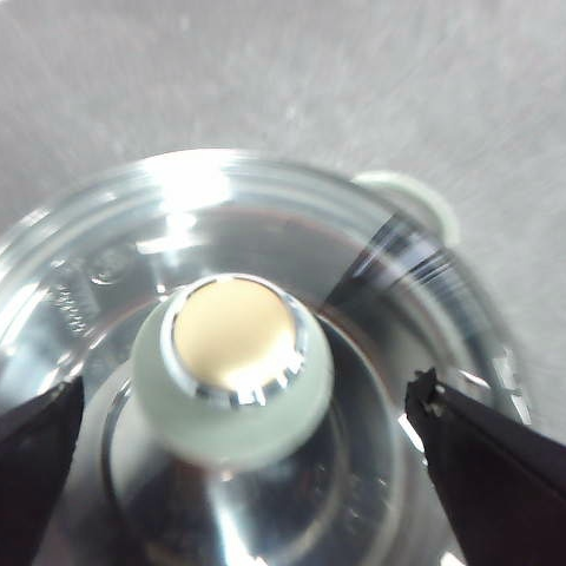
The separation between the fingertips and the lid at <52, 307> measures 0.156 m.
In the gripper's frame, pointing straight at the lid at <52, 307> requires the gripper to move down.
